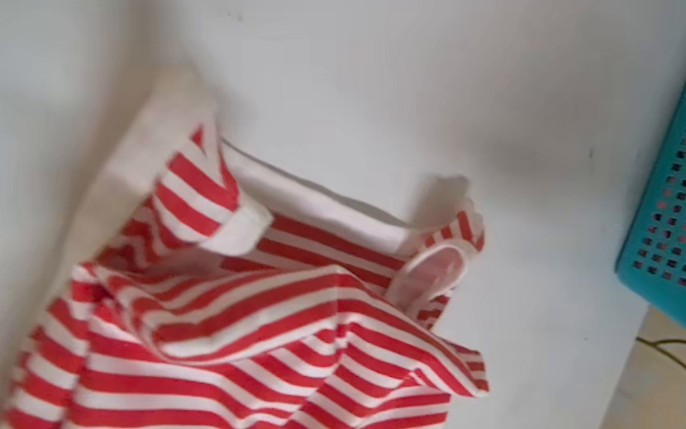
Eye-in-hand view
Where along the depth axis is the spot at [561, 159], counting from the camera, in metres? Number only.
0.363
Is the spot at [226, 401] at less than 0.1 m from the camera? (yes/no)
no
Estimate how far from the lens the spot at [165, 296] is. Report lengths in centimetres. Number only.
16.1
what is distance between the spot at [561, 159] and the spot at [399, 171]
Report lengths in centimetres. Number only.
16.5
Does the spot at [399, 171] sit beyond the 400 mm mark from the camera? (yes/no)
no
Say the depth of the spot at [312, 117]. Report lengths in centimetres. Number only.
20.6
